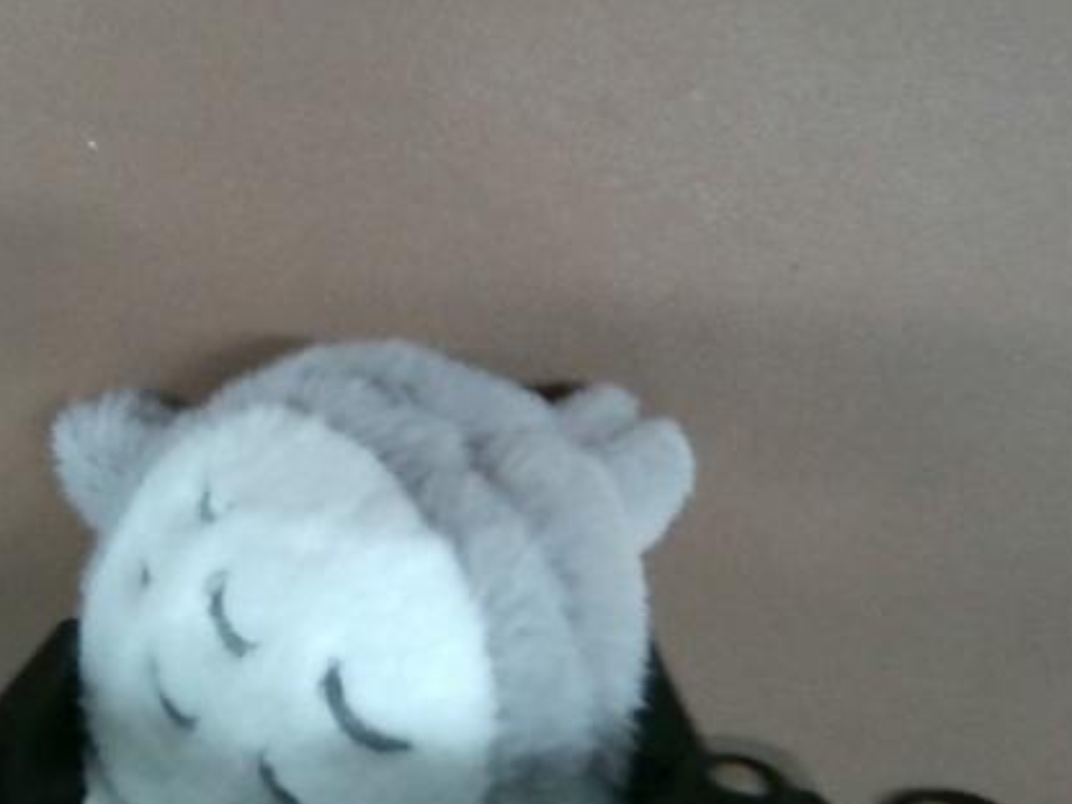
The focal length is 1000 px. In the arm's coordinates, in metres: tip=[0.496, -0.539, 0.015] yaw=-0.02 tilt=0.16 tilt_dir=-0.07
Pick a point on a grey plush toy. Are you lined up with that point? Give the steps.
Grey plush toy: at (356, 666)
Where the gripper would land: (352, 695)
Gap right in the image ~ -0.004 m
Gap up in the image ~ 0.028 m
Image right, in the arm's axes = (cos(yaw), sin(yaw)) = (cos(-0.02), sin(-0.02)) = (1.000, -0.020)
Image up, in the arm's axes = (-sin(yaw), cos(yaw)) = (0.020, 1.000)
Move = gap right * image right + gap up * image up = -0.004 * (1.000, -0.020) + 0.028 * (0.020, 1.000) = (-0.003, 0.028) m
Target = tip + move = (0.496, -0.539) + (-0.003, 0.028) = (0.493, -0.511) m
Distance to move = sqrt((-0.003)**2 + 0.028**2) = 0.028 m
Lined up (within 0.02 m)? 0.028 >= 0.02, so no
